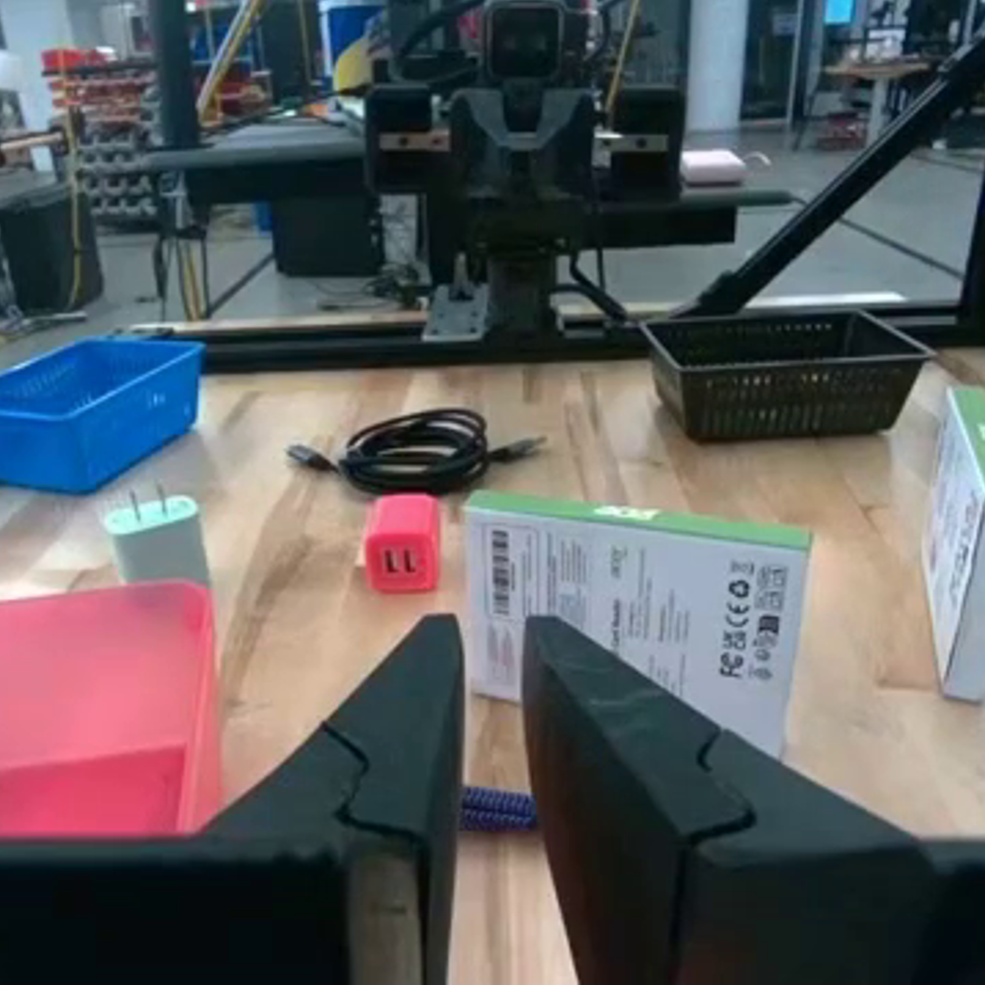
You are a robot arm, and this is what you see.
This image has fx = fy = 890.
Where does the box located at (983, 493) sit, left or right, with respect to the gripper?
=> right
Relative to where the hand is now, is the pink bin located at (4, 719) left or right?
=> left
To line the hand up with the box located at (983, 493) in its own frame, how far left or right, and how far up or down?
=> right 0.19 metres / down 0.05 metres
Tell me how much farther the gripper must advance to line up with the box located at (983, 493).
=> 0.19 metres
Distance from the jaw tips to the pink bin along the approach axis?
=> 0.22 metres
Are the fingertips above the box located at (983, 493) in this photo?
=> no
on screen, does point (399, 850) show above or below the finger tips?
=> below
